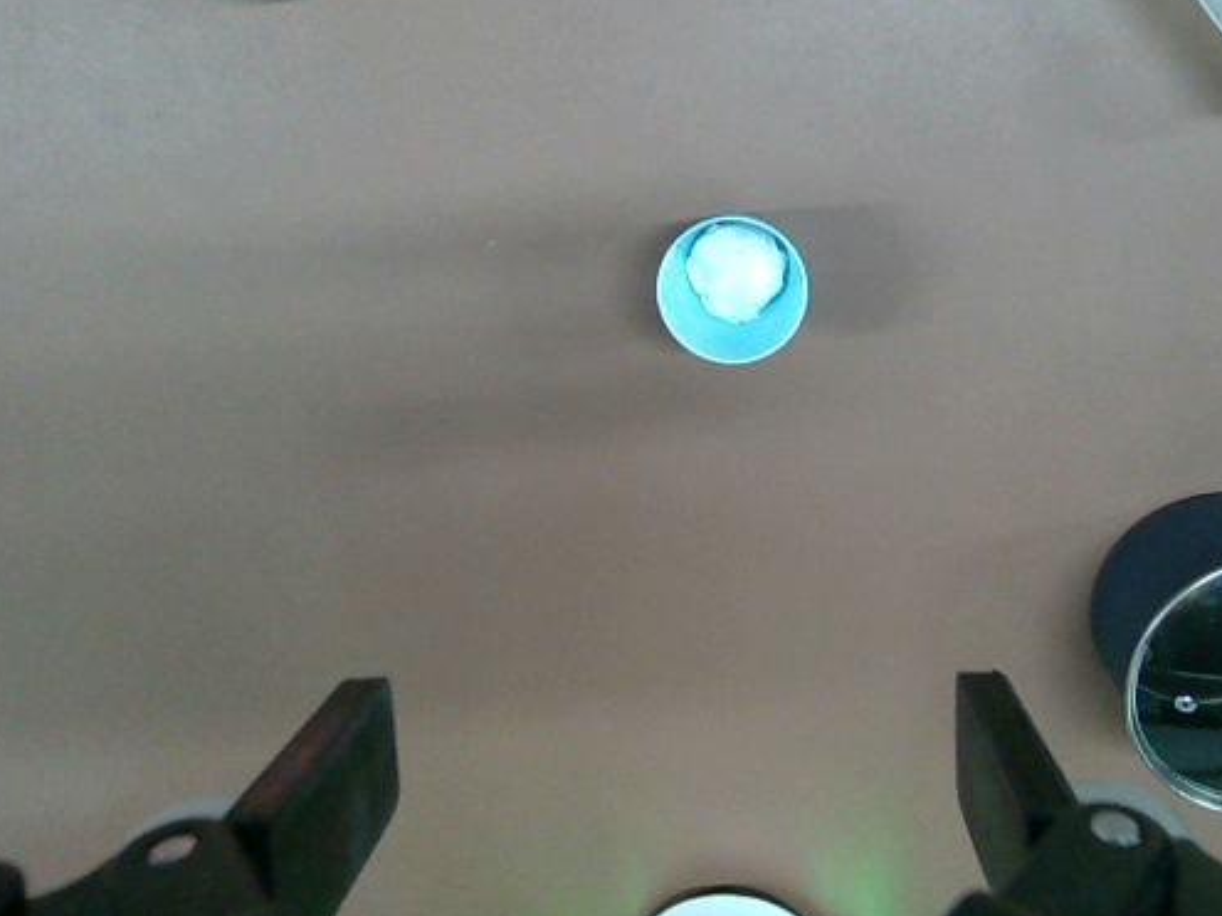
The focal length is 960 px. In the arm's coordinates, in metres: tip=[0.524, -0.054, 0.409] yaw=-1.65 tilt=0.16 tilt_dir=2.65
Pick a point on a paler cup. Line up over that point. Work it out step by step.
Paler cup: pixel (734, 287)
Where the gripper would land: (759, 266)
Offset right in the picture ≈ -0.014 m
Offset up in the picture ≈ -0.013 m
Picture right, in the arm's axes = (cos(yaw), sin(yaw)) = (cos(-1.65), sin(-1.65)) = (-0.079, -0.997)
Picture up, in the arm's axes = (-sin(yaw), cos(yaw)) = (0.997, -0.079)
Move = offset right × picture right + offset up × picture up = -0.014 × (-0.079, -0.997) + (-0.013) × (0.997, -0.079) = (-0.012, 0.015) m
Goal = tip + move = (0.524, -0.054) + (-0.012, 0.015) = (0.512, -0.039) m
Length of the move = √((-0.012)² + 0.015²) = 0.019 m
Lined up already (within 0.02 m)? 0.019 < 0.02, so yes
